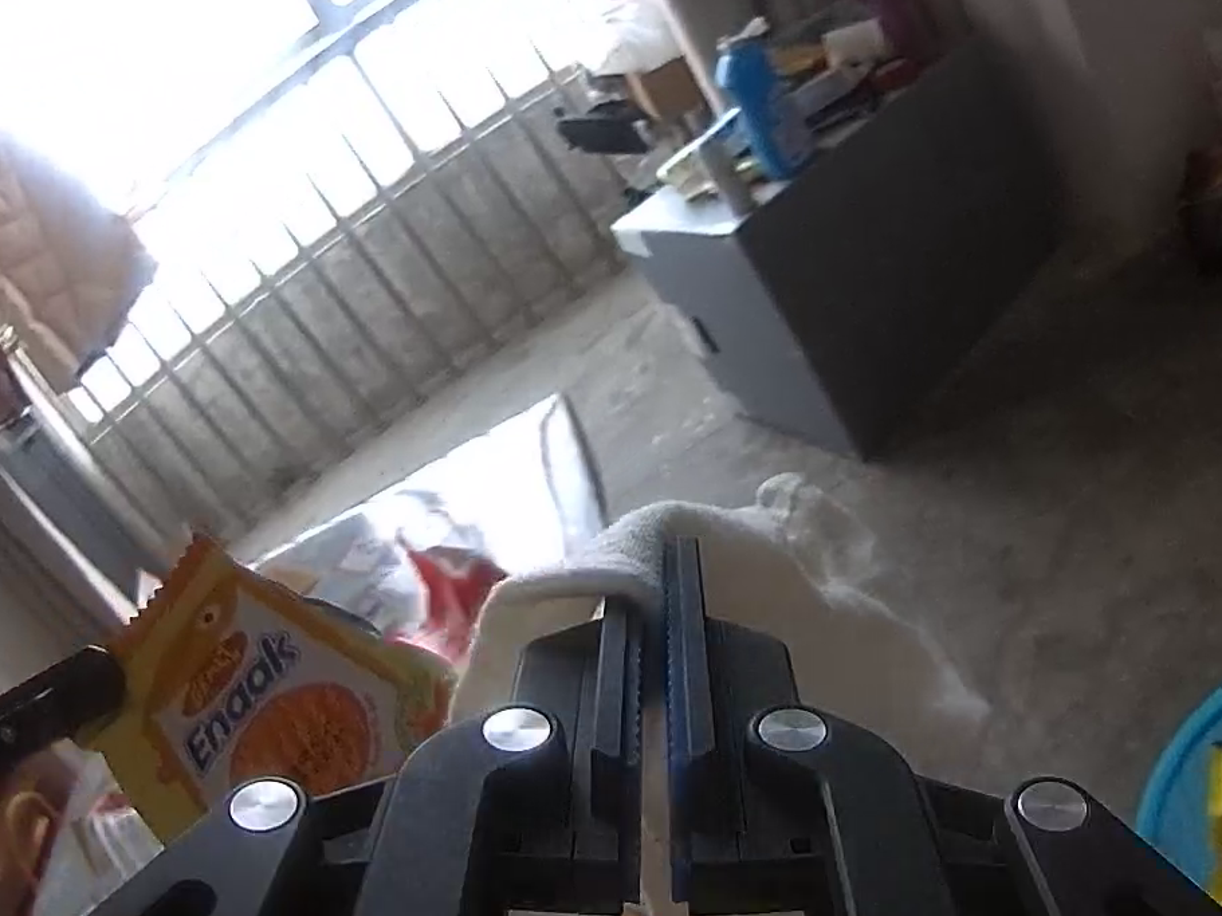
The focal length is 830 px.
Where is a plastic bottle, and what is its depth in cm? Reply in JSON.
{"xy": [778, 136], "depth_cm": 102.6}
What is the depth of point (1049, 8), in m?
1.058
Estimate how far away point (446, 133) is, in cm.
226.7
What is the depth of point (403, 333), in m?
2.438
